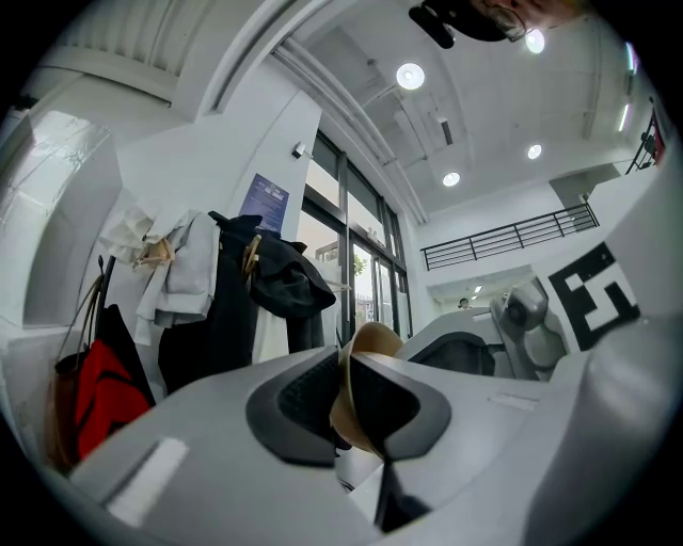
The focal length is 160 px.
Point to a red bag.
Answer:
(101, 394)

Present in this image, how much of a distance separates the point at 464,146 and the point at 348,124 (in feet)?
11.160

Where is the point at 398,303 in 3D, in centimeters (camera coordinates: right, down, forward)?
(133.7, 77.6, 350.8)

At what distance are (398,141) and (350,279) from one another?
398.5 cm

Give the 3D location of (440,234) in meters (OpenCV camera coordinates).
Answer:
(3.613, -1.283, 5.190)

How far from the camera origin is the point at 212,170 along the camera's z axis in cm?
75.8

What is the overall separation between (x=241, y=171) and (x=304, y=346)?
3.875 feet

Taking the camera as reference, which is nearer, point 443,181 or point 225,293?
point 225,293

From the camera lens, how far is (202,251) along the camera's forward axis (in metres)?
0.435

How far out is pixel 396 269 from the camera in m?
3.945

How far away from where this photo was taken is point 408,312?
3.949 m

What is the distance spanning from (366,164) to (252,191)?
3.458 metres

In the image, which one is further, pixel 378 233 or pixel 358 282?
pixel 378 233

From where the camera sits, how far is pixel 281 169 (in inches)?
47.37

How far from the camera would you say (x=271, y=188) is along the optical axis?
109.2 centimetres

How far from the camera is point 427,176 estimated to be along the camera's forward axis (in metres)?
4.316

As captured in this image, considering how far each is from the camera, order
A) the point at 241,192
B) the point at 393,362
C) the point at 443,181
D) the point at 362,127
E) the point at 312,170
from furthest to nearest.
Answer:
the point at 443,181 > the point at 362,127 > the point at 312,170 > the point at 241,192 > the point at 393,362

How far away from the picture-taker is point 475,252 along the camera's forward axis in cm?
430.5
